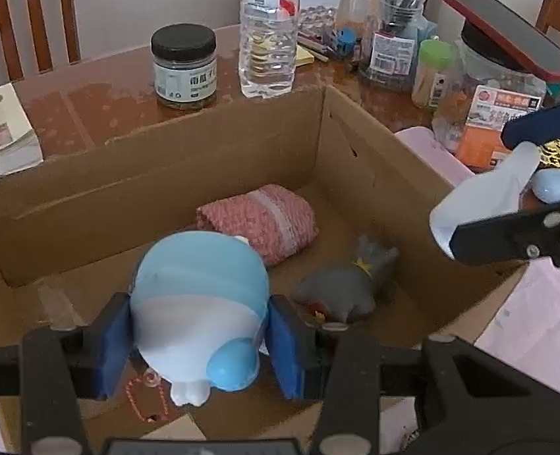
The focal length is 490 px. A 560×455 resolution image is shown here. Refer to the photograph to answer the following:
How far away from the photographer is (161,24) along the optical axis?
1289 mm

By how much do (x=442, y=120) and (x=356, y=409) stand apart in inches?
18.70

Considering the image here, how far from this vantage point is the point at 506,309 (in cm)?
37.3

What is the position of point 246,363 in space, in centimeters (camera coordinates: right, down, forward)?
(-0.8, 3.5, 12.3)

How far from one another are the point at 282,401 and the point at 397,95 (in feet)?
1.398

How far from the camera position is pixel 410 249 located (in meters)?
0.358

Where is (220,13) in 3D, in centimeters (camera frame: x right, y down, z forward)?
(-16.7, -64.4, 137.3)

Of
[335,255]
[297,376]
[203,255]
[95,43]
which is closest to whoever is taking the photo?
[297,376]

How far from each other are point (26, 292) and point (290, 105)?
253 mm

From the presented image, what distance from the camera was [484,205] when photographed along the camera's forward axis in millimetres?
189

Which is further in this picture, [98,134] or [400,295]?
[98,134]

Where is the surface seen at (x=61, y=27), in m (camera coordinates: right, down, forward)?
(-0.543, -0.507, 1.078)

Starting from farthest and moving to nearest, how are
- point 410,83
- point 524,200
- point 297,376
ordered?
point 410,83 → point 524,200 → point 297,376

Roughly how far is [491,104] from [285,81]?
0.766 ft

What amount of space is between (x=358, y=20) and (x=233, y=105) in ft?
1.352

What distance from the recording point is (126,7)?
1194 millimetres

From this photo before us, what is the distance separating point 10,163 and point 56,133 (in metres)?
0.085

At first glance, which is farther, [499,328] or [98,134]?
[98,134]

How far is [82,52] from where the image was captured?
120.6cm

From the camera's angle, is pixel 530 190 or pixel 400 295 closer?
pixel 400 295

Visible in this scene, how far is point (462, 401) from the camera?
7.5 centimetres

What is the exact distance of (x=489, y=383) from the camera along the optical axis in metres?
0.086

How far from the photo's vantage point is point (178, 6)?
1.279 m
